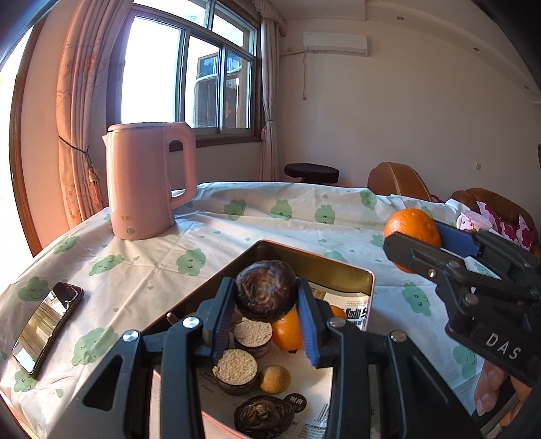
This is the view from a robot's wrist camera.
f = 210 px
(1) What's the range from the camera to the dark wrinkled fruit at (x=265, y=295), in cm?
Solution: 10.5 cm
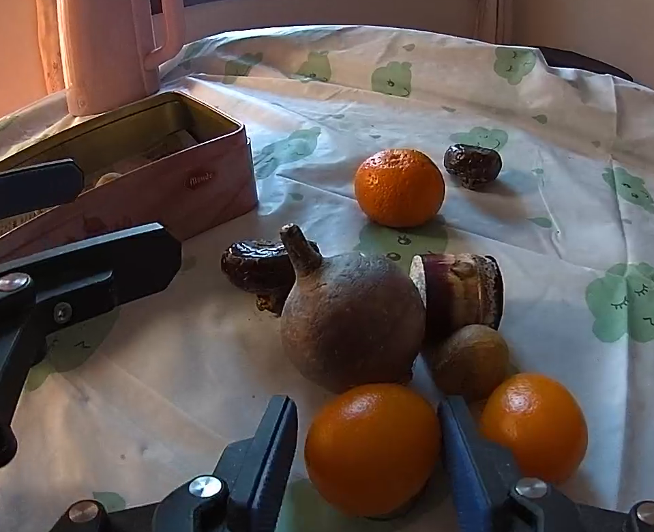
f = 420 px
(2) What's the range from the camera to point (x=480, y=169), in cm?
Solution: 23.7 cm
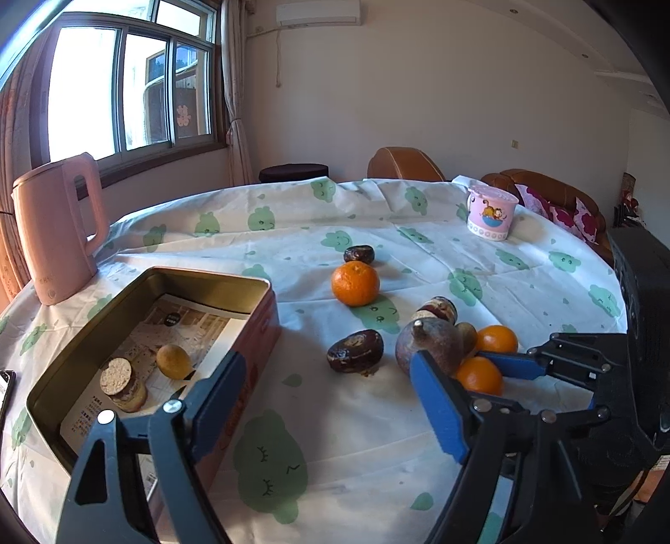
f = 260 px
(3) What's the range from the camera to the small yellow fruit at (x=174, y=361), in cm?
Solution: 15.5 cm
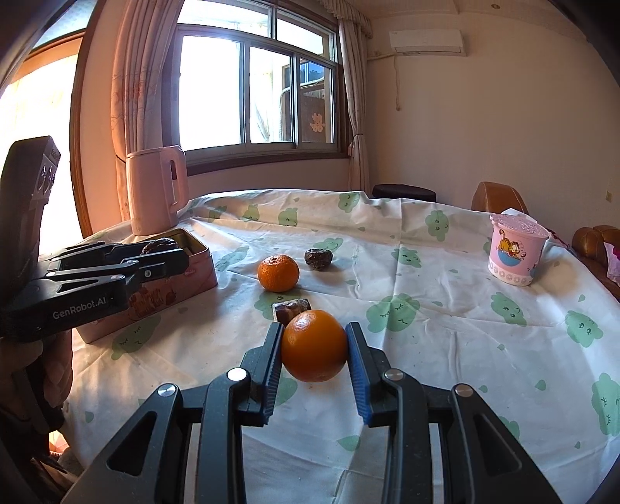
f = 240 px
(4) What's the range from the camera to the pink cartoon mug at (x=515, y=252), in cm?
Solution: 23.7 cm
